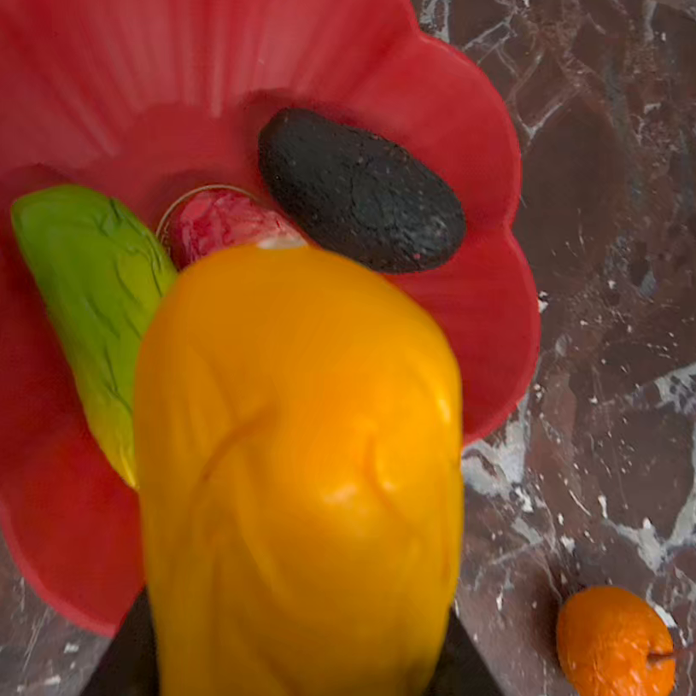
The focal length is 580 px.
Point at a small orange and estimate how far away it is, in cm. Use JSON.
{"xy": [613, 634], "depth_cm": 24.9}
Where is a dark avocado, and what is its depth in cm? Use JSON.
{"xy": [357, 192], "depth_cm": 22.6}
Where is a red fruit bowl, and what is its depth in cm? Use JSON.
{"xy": [106, 72], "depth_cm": 23.8}
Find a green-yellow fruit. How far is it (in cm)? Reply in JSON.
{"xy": [101, 267], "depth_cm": 19.8}
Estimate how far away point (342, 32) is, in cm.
25.5
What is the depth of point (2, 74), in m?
0.209
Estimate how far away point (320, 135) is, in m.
0.234
